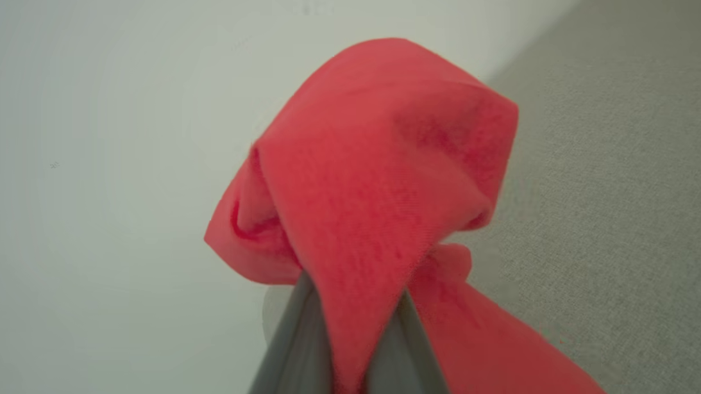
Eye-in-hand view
Query: Say the depth of pixel (x=2, y=287). Measure in cm. Roughly is fine.
Result: 31
Query: Need depth of pixel (x=149, y=103) from the camera. Measure in cm. Roughly is fine.
Result: 32
Query: Camera-to-pixel (x=191, y=5) range? Measure in cm. Roughly is fine.
Result: 30
Query: How far is pixel (x=222, y=117) located from pixel (x=68, y=206)? Measure in cm. Roughly is fine.
Result: 19
